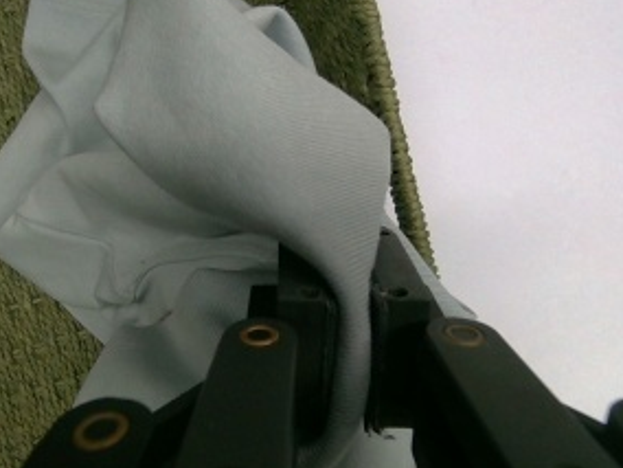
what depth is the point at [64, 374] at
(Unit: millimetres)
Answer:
It's roughly 253 millimetres from the lens.
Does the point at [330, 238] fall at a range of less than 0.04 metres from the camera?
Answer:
no
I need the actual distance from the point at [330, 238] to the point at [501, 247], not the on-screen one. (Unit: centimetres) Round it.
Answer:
approx 25 centimetres
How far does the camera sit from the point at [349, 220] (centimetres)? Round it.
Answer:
Roughly 9 centimetres.
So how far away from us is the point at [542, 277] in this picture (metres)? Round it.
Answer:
Maybe 0.31 metres.
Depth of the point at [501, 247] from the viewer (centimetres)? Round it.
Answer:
31 centimetres or so.
